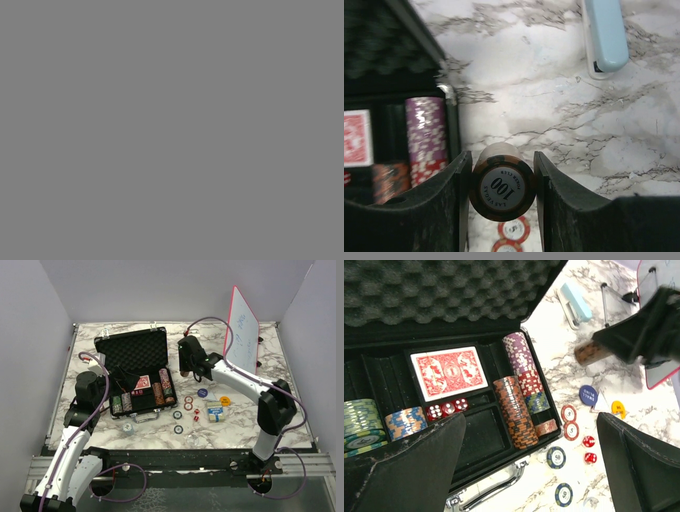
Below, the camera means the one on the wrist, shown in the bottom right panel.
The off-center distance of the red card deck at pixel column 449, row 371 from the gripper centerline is 12.2cm to the left.
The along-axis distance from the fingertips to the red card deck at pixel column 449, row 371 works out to 14.1cm.
